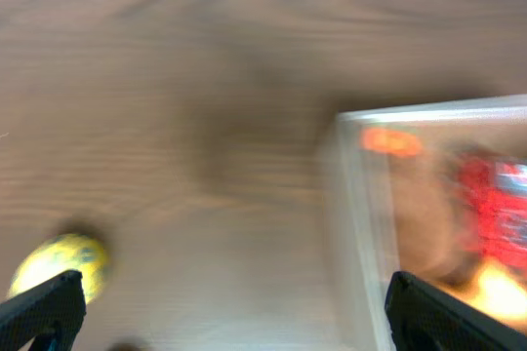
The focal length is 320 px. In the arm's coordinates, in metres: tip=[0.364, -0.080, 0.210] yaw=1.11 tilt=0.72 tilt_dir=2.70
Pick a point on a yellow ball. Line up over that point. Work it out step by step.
Yellow ball: pixel (73, 252)
Going straight down, the gripper lands at: (232, 270)
Error right in the image ≈ -0.132 m
Error up in the image ≈ 0.014 m
Image right, in the arm's axes = (cos(yaw), sin(yaw)) = (cos(1.11), sin(1.11)) = (0.445, 0.896)
Image up, in the arm's axes = (-sin(yaw), cos(yaw)) = (-0.896, 0.445)
Move = error right * image right + error up * image up = -0.132 * (0.445, 0.896) + 0.014 * (-0.896, 0.445) = (-0.071, -0.112) m
Goal = tip + move = (0.364, -0.080) + (-0.071, -0.112) = (0.293, -0.192) m
Length of the move = sqrt((-0.071)^2 + (-0.112)^2) = 0.133 m
Lined up before the move (within 0.02 m)? 0.133 >= 0.02, so no
